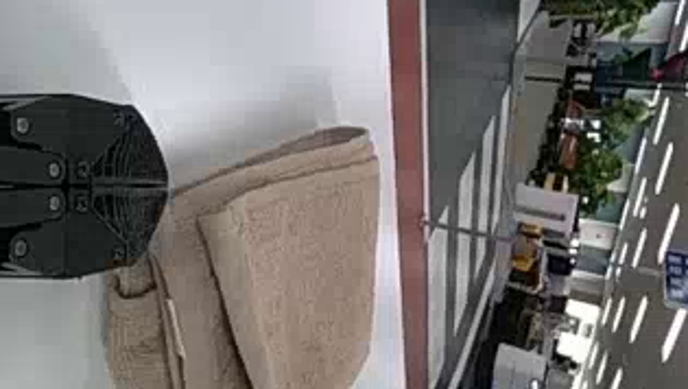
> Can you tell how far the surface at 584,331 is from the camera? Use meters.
Approximately 10.547 meters.
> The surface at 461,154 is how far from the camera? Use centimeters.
455.0 centimeters, roughly.
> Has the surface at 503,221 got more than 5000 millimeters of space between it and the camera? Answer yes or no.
Yes
